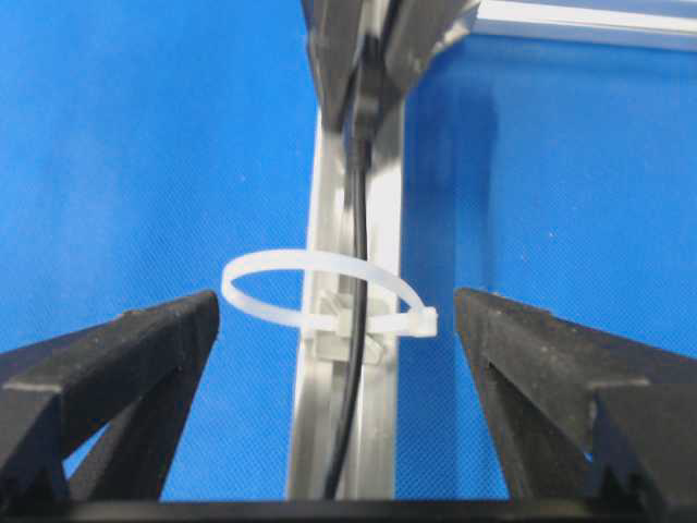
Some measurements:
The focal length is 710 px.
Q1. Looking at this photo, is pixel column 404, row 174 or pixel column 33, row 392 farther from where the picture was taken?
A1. Pixel column 404, row 174.

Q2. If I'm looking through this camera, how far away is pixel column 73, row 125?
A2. ~26.5 cm.

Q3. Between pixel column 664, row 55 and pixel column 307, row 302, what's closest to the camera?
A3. Pixel column 307, row 302.

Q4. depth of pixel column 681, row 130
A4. ~27.8 cm.

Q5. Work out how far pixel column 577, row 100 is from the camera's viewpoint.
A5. ~28.1 cm.

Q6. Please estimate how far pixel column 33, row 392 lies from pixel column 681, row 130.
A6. ~26.3 cm.

